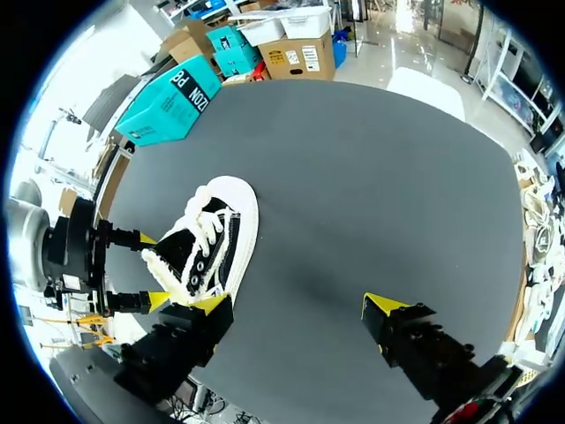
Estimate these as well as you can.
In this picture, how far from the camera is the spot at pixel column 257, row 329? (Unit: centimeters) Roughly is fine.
24 centimetres or so.
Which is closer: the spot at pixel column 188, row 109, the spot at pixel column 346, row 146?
The closer one is the spot at pixel column 346, row 146.
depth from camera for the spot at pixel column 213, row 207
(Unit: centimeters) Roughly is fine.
Depth: 22 centimetres.
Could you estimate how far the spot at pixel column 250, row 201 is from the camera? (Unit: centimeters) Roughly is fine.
Close to 25 centimetres.
